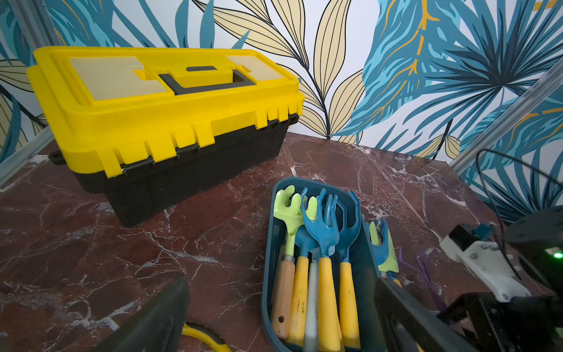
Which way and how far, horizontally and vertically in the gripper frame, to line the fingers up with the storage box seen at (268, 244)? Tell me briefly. Move 1.7 cm left and 10.8 cm down.
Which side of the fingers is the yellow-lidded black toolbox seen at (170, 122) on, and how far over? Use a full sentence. Measured left/right from the fingertips, the yellow-lidded black toolbox sits 12.8 cm left.
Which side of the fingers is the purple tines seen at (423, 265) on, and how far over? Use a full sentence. Measured left/right from the fingertips, the purple tines sit 28.8 cm right.
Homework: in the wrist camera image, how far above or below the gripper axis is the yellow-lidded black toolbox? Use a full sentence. In the eye-in-hand camera, the up/down gap between the gripper's aim and the yellow-lidded black toolbox is 3.6 cm up.
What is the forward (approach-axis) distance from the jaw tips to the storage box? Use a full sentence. The axial distance from the jaws to the storage box is 13.4 cm.
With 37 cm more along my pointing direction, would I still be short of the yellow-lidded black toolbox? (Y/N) N.
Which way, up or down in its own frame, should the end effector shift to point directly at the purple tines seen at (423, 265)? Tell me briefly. It's down.
